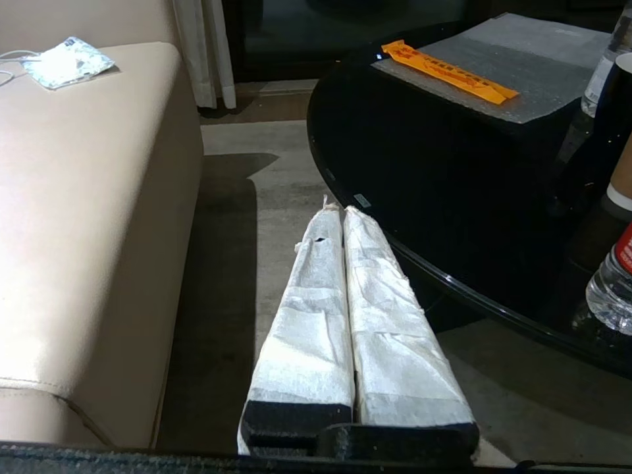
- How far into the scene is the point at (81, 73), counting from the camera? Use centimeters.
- I'd say 73.2 cm.
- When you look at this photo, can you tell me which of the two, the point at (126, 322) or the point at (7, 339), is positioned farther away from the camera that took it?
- I'd go with the point at (126, 322).
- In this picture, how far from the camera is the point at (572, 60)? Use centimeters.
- Its depth is about 81.2 cm.
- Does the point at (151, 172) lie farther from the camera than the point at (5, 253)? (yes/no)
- yes
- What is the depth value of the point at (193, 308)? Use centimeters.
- 92.4 cm from the camera.
